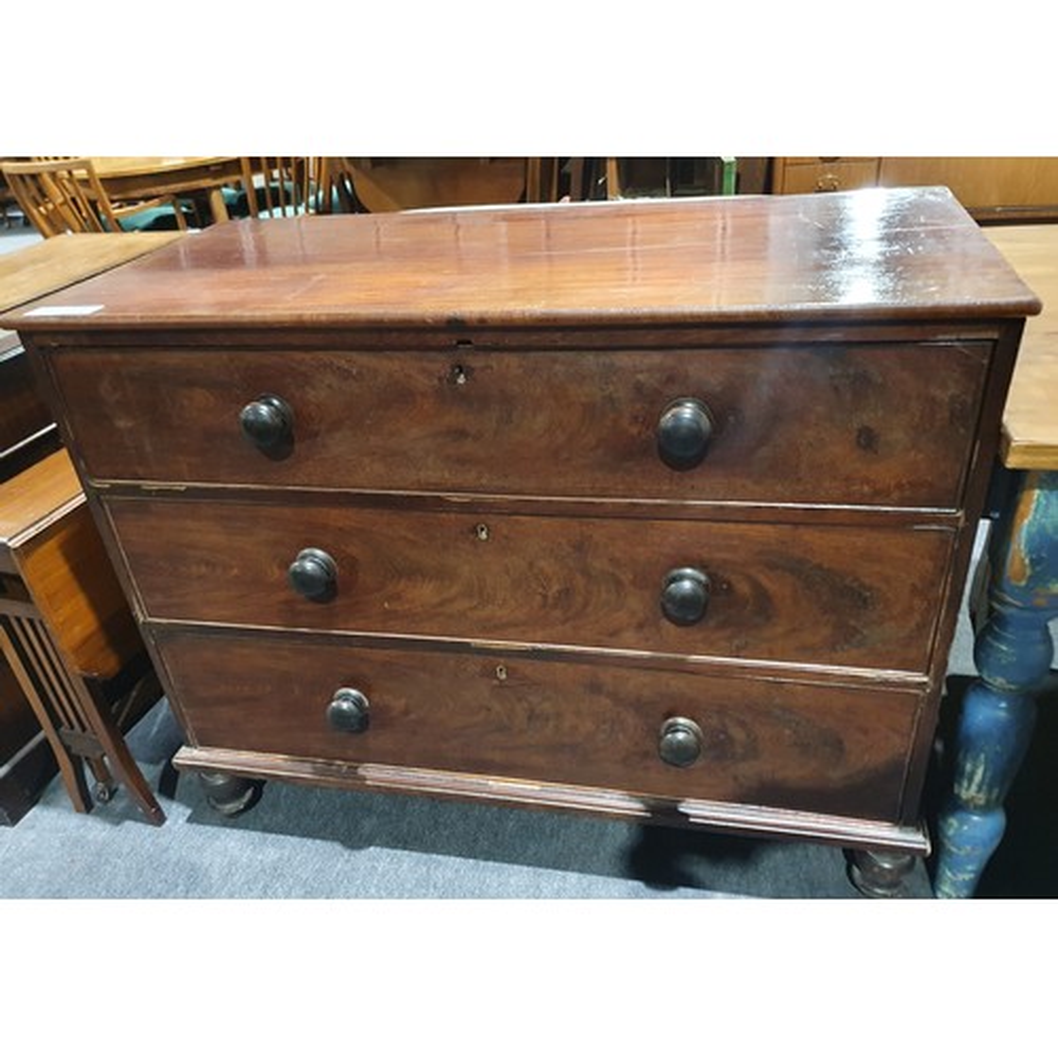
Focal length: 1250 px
the middle drawer at x=544, y=580 overall length (metres) = 1.01
the bun foot at x=879, y=872 width (real) (metres) = 0.08
the top drawer at x=546, y=417 span (metres) = 1.04
the bottom drawer at x=549, y=722 range from camera (metres) = 1.69
